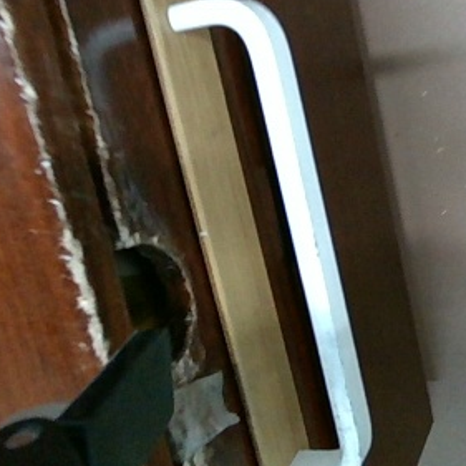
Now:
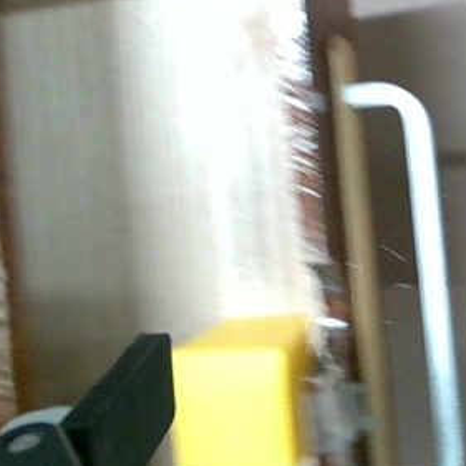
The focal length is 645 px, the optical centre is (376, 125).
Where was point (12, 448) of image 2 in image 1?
on the gripper
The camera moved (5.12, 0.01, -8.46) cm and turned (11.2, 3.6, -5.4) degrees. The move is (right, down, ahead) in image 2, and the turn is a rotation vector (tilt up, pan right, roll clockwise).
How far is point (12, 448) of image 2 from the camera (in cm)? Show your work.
Match in image 1: it moves with the camera, so can't triangulate
Estimated depth ≈ 10.4 cm
